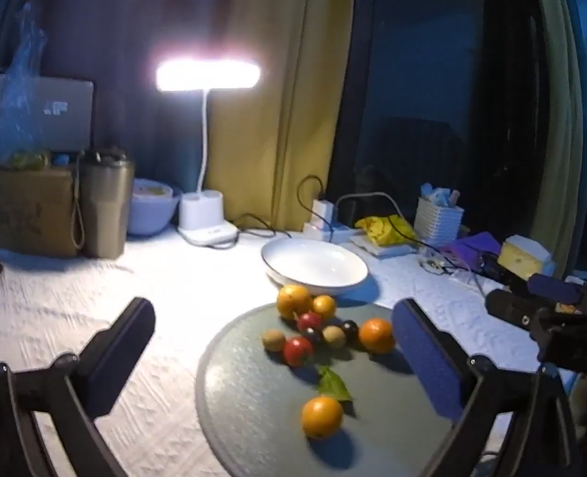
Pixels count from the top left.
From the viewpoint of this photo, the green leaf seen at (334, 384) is 0.249 m away.
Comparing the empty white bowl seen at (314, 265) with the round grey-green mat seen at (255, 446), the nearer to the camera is the round grey-green mat.
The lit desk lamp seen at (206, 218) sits 0.532 m from the camera.
